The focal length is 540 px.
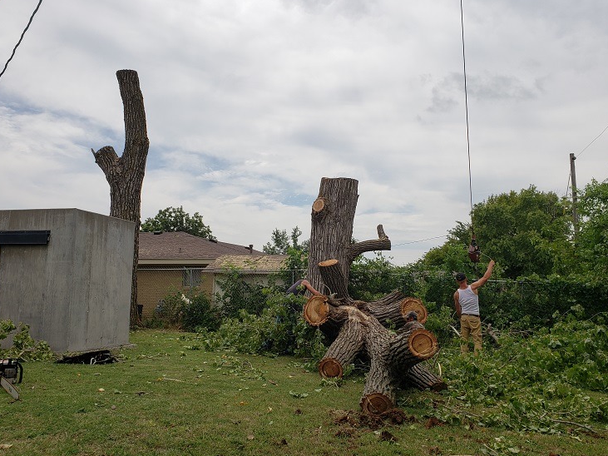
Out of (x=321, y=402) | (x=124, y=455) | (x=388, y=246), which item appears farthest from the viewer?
(x=388, y=246)

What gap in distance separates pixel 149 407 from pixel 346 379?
318 centimetres

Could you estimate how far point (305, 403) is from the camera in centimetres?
617

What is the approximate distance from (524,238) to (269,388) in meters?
36.1

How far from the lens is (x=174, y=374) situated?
301 inches

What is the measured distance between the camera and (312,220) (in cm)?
1177

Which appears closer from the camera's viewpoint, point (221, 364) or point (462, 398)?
point (462, 398)

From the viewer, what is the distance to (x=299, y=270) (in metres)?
14.8

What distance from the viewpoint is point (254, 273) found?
53.2 ft

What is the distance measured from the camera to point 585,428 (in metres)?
5.12

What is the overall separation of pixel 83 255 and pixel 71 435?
18.8ft

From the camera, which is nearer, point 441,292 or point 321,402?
point 321,402

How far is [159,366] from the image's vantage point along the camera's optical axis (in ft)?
27.4

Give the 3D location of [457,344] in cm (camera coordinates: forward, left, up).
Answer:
(1070, -305, -230)

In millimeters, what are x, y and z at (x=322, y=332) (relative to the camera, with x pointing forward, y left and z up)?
(9497, -322, -1836)

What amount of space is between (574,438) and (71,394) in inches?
205

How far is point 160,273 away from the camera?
22783 millimetres

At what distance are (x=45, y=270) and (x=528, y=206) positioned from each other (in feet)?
130

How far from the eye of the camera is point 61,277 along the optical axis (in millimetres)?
9658

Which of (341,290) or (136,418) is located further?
(341,290)

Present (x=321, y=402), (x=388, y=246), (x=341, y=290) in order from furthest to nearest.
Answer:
(x=388, y=246) → (x=341, y=290) → (x=321, y=402)

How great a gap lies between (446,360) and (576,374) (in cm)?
180

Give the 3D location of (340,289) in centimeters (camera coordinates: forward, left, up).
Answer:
(1057, -72, -120)
